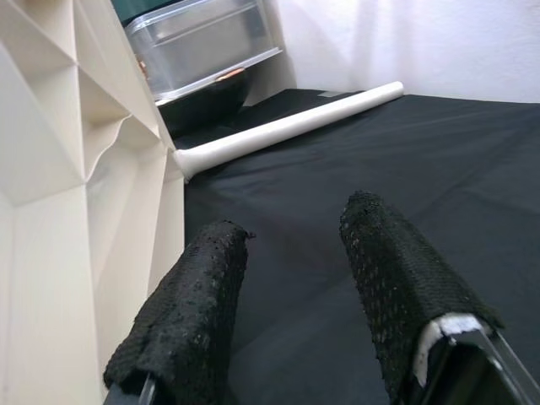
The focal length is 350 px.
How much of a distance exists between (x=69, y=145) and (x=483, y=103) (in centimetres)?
49.5

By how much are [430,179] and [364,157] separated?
103 mm

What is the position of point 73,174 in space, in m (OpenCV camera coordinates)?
(-0.096, -0.013, 0.165)

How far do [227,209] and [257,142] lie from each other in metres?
0.167

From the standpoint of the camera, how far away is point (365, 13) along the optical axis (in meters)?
0.592

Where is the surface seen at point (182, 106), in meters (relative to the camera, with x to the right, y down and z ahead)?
(-0.196, -0.205, 0.744)

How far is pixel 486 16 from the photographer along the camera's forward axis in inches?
17.42

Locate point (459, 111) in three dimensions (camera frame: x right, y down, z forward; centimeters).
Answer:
(25.4, -12.2, 46.6)

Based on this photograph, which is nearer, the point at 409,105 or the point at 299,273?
the point at 299,273

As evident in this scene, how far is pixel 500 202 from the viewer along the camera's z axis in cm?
28.9

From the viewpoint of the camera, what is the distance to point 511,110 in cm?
42.5

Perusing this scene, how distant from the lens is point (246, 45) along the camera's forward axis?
778 millimetres

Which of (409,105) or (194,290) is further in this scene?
(409,105)

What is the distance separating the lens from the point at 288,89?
0.866m

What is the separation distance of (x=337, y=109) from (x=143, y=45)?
407 millimetres

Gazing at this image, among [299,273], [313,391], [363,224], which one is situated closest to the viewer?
[363,224]

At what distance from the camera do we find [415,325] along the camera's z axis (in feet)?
0.199

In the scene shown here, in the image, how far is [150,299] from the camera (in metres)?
0.065

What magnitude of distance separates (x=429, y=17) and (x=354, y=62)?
17.6cm

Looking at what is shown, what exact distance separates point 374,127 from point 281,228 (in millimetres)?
246

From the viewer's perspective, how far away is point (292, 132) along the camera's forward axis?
1.832 feet

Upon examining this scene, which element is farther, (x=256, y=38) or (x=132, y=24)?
(x=256, y=38)

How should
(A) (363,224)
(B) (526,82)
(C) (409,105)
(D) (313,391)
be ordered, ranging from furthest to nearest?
1. (C) (409,105)
2. (B) (526,82)
3. (D) (313,391)
4. (A) (363,224)
